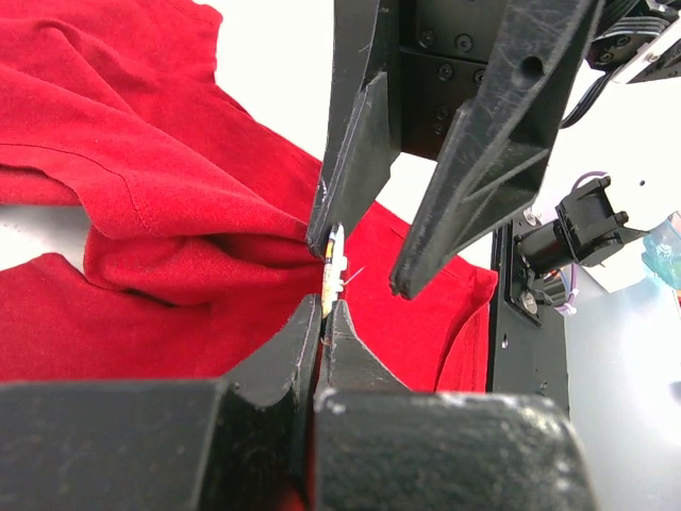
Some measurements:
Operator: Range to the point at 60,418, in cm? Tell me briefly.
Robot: Somewhere near 3.1 centimeters.
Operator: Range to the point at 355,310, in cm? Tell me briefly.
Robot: Somewhere near 37.0 centimeters.
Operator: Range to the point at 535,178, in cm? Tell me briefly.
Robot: Somewhere near 16.7 centimeters.
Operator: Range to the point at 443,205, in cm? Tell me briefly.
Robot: Somewhere near 13.8 centimeters.
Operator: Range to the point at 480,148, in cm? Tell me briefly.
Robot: Somewhere near 13.3 centimeters.
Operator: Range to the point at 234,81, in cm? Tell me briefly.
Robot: Somewhere near 39.9 centimeters.
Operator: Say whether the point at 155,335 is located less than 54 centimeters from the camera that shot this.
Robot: Yes
